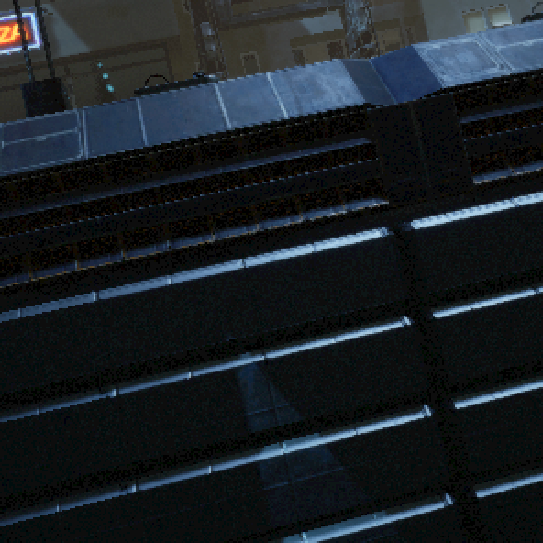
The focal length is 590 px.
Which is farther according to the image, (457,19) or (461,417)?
(457,19)

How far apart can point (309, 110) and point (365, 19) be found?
38.7ft

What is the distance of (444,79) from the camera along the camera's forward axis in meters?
6.87

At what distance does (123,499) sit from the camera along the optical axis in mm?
5822

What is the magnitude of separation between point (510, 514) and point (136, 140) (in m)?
5.58

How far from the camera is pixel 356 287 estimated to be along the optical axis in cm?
612

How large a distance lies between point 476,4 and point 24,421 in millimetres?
19765

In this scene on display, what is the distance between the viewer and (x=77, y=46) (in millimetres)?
14974

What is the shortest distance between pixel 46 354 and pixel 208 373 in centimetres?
159

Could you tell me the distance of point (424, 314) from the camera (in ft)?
20.9

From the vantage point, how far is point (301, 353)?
6051 millimetres

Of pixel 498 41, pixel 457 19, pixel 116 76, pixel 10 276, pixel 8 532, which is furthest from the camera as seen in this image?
pixel 457 19

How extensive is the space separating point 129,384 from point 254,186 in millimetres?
2457

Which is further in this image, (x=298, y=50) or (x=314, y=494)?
(x=298, y=50)

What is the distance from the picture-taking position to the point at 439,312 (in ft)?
20.6

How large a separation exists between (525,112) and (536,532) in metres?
4.63

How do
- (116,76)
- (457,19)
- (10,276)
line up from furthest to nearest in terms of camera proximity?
(457,19), (116,76), (10,276)

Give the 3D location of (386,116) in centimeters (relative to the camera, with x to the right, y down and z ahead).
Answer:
(128, -177, 660)

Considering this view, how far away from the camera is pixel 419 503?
6295mm

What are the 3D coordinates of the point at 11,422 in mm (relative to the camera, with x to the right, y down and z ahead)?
(-2517, 1448, 5670)

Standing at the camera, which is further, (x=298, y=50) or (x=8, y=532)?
(x=298, y=50)

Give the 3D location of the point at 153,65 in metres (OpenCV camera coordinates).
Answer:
(-3.27, -5.68, 15.59)

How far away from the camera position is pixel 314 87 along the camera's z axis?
6865 millimetres
